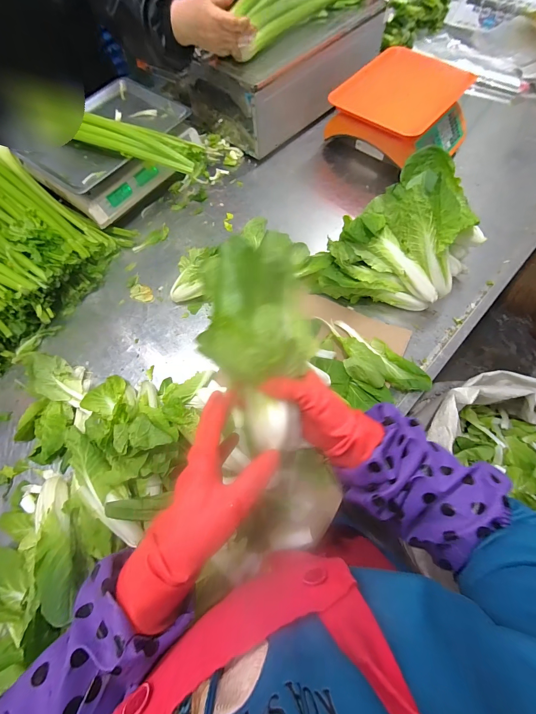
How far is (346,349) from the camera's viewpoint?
0.530 m

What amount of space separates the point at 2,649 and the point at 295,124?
110.3cm

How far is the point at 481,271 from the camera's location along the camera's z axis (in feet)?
2.053

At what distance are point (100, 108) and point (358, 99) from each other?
23.48 inches

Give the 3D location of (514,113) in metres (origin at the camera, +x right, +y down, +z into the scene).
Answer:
(0.946, -0.932, 1.126)

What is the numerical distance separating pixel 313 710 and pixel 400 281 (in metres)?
0.569

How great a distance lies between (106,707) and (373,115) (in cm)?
93.2

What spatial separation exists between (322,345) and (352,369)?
8.4 centimetres

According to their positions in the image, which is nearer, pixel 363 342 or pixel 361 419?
pixel 361 419

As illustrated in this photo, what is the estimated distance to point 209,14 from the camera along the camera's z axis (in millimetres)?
530

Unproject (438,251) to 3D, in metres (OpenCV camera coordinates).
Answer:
(0.294, -0.182, 0.508)

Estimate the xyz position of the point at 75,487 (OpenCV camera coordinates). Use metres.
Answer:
(-0.288, 0.196, 0.441)

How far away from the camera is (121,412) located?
423 millimetres

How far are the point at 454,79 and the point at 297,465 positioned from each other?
0.893 meters

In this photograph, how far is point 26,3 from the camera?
106.2cm

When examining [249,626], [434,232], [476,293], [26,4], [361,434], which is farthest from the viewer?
[26,4]

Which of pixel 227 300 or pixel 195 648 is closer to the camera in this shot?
pixel 195 648

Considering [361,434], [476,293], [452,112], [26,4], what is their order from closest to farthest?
[361,434], [476,293], [452,112], [26,4]

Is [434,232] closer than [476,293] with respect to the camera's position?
Yes

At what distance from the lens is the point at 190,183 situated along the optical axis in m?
0.737

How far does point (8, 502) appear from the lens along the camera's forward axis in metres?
0.482

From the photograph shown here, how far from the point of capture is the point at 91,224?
67.6 cm

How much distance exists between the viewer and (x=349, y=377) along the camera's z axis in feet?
1.693
